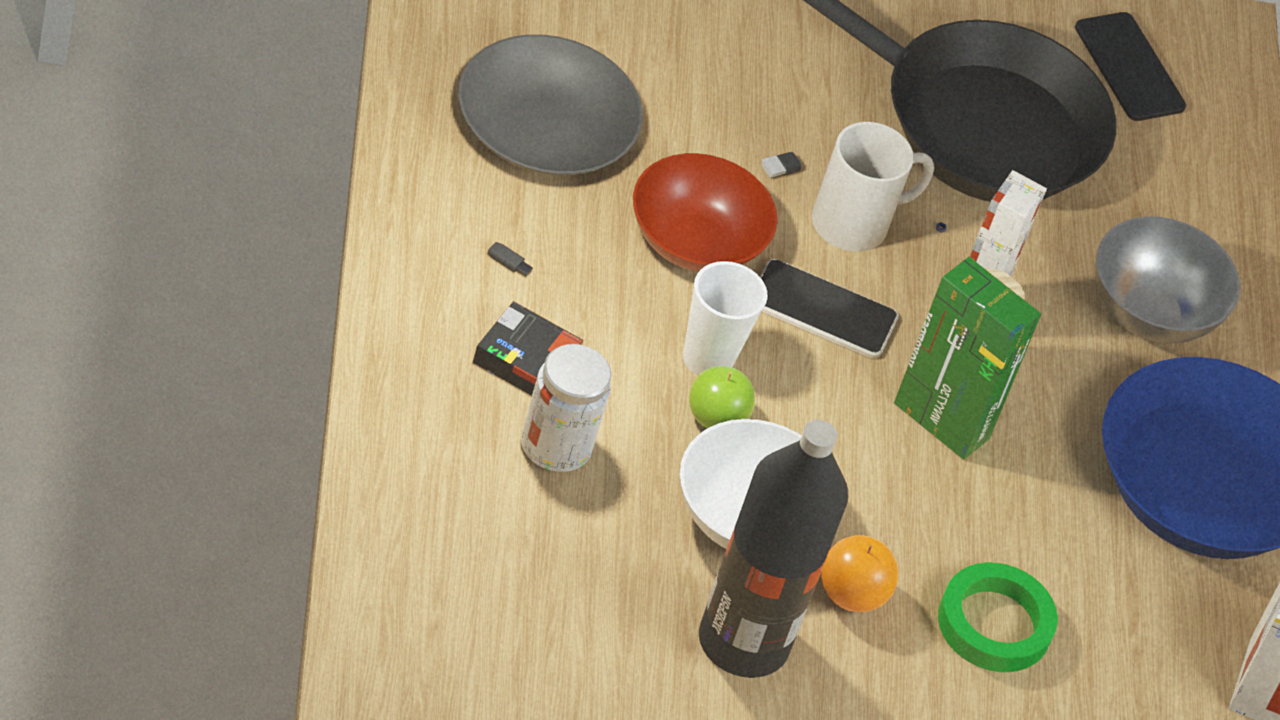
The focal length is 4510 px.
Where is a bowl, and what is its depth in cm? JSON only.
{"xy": [1165, 279], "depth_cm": 457.4}
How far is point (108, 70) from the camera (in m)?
5.695
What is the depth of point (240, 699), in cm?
512.6
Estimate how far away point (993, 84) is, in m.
4.707
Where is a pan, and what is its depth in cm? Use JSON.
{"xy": [992, 102], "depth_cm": 469.0}
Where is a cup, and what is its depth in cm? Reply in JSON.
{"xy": [721, 315], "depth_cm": 429.3}
